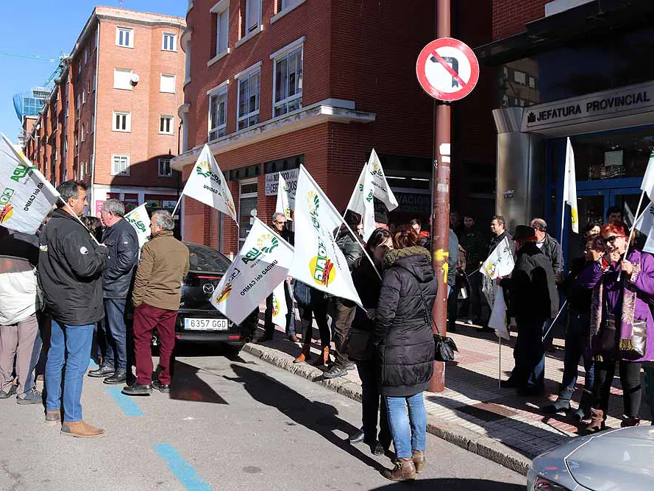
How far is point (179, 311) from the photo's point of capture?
7.88 m

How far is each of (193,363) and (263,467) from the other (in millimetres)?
3836

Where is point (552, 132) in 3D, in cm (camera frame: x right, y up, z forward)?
(379, 190, 1034)

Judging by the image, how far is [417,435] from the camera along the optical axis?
453 centimetres

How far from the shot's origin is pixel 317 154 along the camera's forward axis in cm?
1557

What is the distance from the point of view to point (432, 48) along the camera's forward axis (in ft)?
21.3

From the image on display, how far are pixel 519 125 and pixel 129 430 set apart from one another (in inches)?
325

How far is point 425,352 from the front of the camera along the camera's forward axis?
14.7ft

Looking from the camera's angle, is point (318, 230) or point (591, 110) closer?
point (318, 230)

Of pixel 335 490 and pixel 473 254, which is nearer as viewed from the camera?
pixel 335 490

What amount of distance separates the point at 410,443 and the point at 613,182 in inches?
278

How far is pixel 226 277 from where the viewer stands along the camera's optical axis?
582 cm

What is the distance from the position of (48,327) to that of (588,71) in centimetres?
846

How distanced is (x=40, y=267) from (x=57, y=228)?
1.23 feet

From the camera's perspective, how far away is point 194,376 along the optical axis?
740cm

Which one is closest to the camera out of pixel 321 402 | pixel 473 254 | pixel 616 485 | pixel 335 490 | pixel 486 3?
pixel 616 485

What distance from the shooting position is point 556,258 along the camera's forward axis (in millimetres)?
7688

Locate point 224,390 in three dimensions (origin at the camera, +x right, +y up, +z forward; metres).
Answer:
(-1.14, -1.62, 6.80)

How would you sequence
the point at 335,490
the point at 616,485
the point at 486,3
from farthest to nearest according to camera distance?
the point at 486,3, the point at 335,490, the point at 616,485

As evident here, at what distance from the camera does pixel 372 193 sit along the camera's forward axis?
938 centimetres

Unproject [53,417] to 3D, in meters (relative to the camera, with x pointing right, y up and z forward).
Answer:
(-2.38, -1.50, 5.28)

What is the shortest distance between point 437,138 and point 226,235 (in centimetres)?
1519

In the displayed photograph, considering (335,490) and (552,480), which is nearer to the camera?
(552,480)
